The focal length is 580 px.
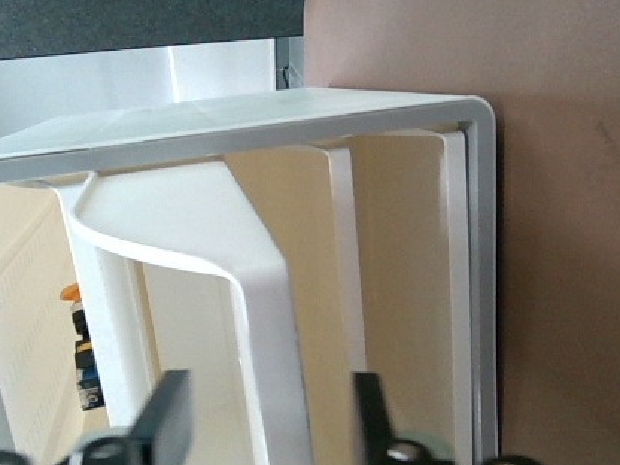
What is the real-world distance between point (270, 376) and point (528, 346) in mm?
215

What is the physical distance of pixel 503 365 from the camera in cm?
35.2

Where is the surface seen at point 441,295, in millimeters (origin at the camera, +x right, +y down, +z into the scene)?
(82, 39, 364)

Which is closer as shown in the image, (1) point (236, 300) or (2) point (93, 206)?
(1) point (236, 300)

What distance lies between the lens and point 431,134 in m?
0.316

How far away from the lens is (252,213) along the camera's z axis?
7.55 inches

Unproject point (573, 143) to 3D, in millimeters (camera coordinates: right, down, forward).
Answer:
(119, -40, 260)

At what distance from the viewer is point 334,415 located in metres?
0.368

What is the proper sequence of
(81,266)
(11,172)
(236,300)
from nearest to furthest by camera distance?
(236,300) < (11,172) < (81,266)

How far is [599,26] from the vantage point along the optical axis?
233 mm

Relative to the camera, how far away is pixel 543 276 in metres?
0.298

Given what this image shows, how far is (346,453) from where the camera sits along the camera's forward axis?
0.377m

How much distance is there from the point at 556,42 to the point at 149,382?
288mm

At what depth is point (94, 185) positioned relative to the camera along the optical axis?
254 mm

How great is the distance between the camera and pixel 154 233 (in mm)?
177

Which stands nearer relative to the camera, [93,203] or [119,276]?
[93,203]

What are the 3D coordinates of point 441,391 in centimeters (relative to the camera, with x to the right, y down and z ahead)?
(8.6, 10.3, 38.2)

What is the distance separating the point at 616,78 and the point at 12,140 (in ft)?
1.021

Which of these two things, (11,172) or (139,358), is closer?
(11,172)

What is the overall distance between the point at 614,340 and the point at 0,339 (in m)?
0.307

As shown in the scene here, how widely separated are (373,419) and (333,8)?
521 millimetres

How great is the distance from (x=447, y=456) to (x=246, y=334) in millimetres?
290

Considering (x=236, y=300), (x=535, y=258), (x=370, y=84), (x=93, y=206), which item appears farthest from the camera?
(x=370, y=84)
